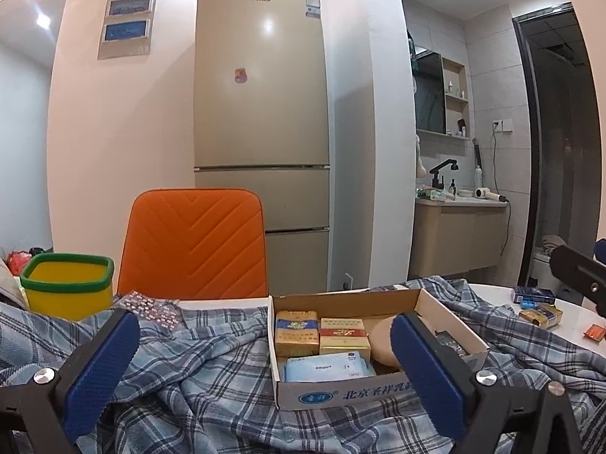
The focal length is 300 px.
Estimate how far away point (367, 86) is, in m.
1.231
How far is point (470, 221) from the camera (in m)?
1.365
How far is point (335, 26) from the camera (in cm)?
143.5
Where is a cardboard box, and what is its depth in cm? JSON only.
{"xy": [368, 305], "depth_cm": 41.1}
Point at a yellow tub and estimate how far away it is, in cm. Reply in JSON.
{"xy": [64, 286], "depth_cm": 31.1}
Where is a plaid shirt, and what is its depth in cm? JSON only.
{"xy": [192, 446], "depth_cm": 18.7}
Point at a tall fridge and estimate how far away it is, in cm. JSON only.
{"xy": [260, 72], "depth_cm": 101.9}
